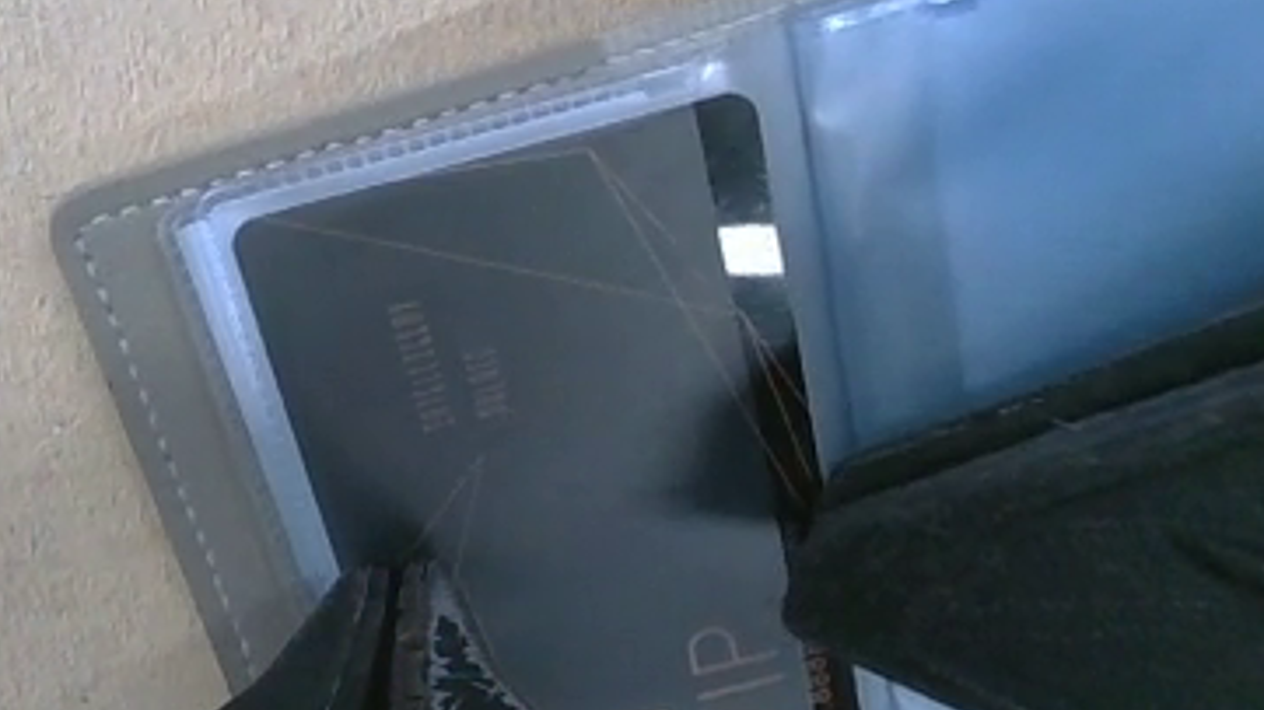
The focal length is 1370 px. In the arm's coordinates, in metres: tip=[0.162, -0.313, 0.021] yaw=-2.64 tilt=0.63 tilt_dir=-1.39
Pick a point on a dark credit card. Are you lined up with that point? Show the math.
Dark credit card: at (533, 344)
Going straight down, the gripper lands at: (376, 556)
Error right in the image ≈ 0.015 m
Error up in the image ≈ 0.027 m
Image right, in the arm's axes = (cos(yaw), sin(yaw)) = (cos(-2.64), sin(-2.64)) = (-0.877, -0.481)
Image up, in the arm's axes = (-sin(yaw), cos(yaw)) = (0.481, -0.877)
Move = error right × image right + error up × image up = 0.015 × (-0.877, -0.481) + 0.027 × (0.481, -0.877) = (0.000, -0.031) m
New position = tip + move = (0.162, -0.313) + (0.000, -0.031) = (0.162, -0.344) m
Distance to move = √(0.000² + (-0.031)²) = 0.031 m
Lined up (within 0.02 m)? 0.031 ≥ 0.02, so no
